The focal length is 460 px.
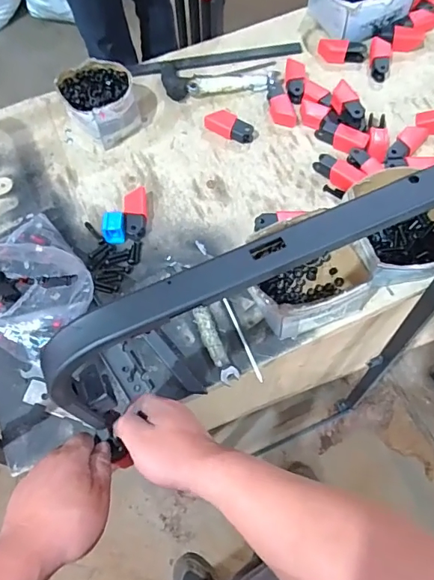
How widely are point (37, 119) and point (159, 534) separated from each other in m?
1.075

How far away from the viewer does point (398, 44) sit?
0.912 metres

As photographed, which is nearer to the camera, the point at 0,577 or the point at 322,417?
the point at 0,577

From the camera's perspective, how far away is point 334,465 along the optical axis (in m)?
1.335

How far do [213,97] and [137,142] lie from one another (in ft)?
0.564

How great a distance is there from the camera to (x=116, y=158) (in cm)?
80.4

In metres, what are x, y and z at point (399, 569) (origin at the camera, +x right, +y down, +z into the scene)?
(0.117, 0.178, 0.293)

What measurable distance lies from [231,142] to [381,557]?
2.217 feet

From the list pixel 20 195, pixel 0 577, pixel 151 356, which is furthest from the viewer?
pixel 20 195

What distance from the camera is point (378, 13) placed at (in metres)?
0.881

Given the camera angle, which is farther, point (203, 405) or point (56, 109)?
point (203, 405)

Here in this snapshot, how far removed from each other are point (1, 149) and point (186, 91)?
0.350 meters

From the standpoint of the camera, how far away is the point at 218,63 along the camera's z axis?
2.990 ft

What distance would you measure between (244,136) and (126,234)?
275 mm

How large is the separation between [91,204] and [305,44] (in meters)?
0.550

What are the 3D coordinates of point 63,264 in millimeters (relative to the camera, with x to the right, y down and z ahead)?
(-218, -35, 649)

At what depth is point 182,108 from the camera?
851 mm

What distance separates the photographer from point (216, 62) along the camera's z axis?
2.980 ft

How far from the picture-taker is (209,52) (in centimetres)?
93.3

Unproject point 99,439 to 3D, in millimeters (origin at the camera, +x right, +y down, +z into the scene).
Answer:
(-122, 155, 475)

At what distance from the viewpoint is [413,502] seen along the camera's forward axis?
4.220 feet

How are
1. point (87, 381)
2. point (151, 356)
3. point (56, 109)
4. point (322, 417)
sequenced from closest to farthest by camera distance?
point (87, 381) → point (151, 356) → point (56, 109) → point (322, 417)

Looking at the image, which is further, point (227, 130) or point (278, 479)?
point (227, 130)
